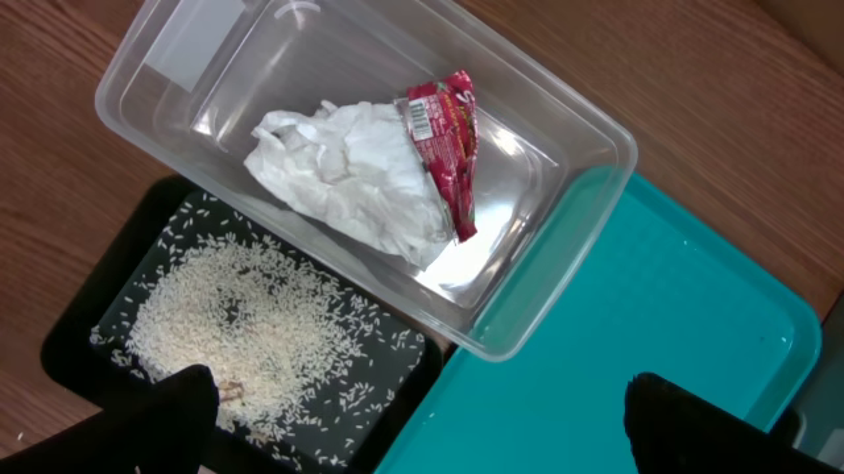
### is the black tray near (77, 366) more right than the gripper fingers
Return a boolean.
False

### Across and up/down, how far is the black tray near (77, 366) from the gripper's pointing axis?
Left 29.0 centimeters, down 18.0 centimeters

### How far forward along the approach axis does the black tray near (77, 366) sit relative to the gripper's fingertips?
Approx. 19.9 centimeters

